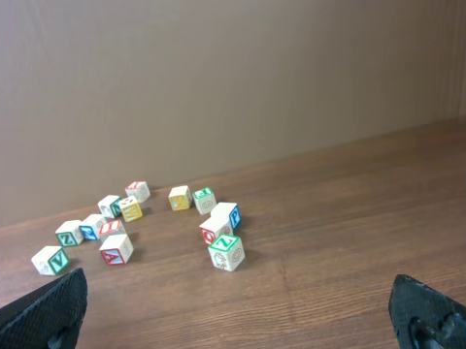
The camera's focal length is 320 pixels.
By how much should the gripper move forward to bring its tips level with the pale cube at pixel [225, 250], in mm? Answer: 228
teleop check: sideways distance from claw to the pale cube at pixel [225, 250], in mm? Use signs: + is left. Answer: +17
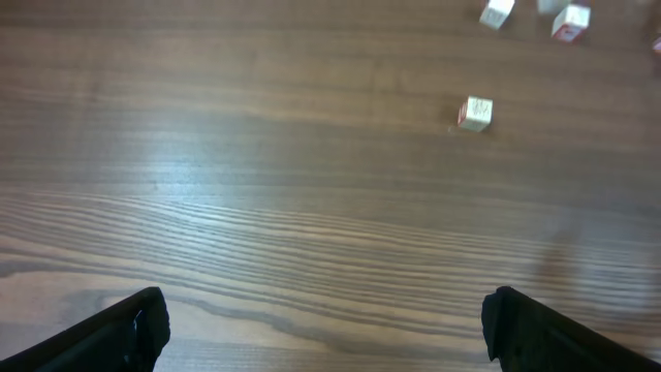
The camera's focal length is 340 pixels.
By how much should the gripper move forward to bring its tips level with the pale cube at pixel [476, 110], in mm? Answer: 335
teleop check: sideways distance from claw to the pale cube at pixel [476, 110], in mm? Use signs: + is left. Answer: -176
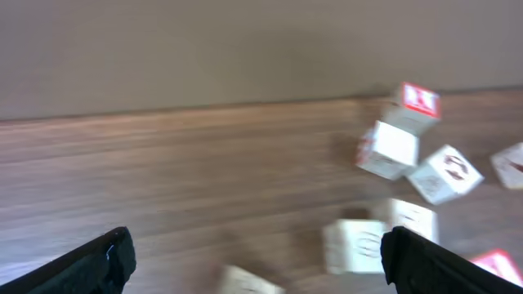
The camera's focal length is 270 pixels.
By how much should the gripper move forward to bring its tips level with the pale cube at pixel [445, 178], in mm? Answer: 102
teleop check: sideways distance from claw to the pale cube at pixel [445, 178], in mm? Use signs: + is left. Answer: -143
